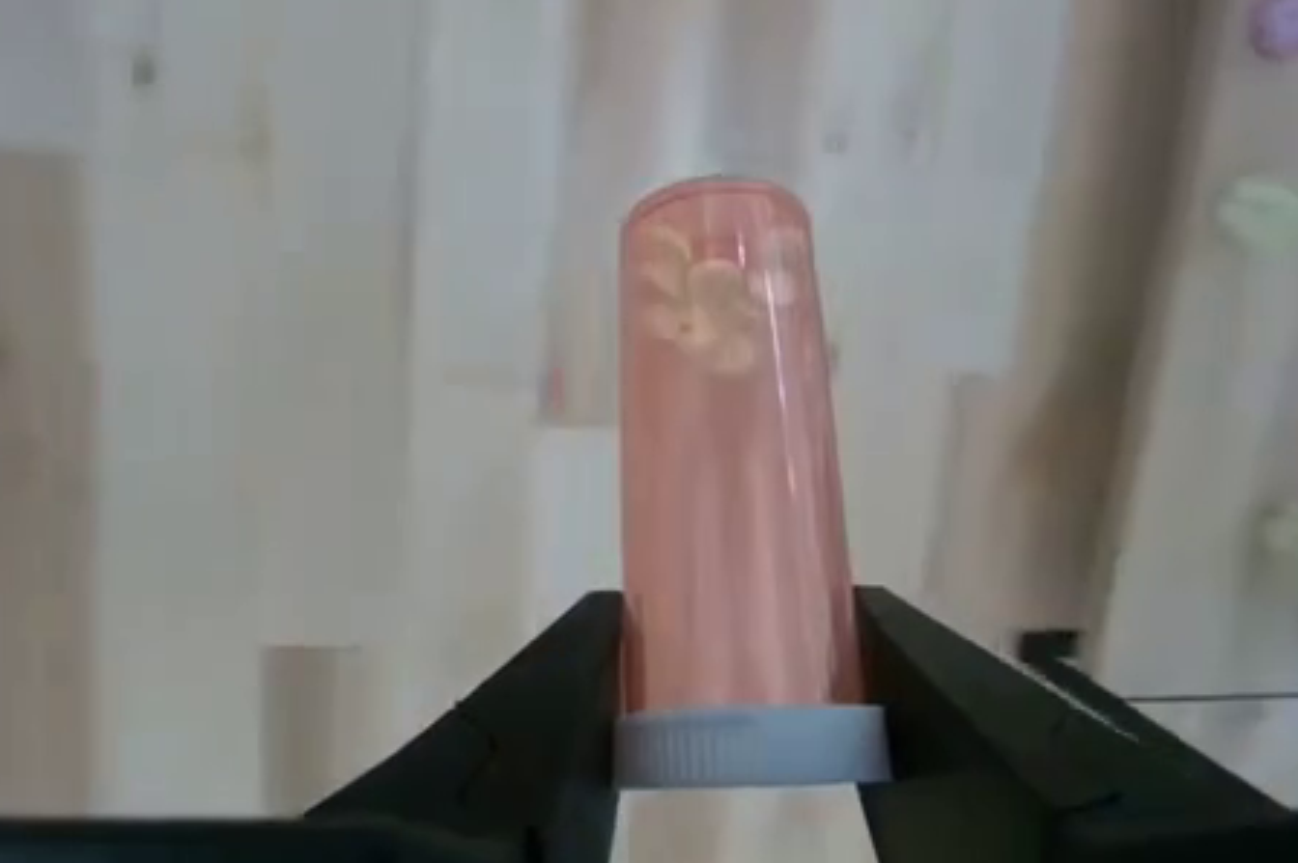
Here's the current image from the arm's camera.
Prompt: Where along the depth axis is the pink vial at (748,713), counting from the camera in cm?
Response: About 8.3 centimetres from the camera.

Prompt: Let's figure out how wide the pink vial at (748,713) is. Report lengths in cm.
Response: Around 2.3 centimetres, I'd say.

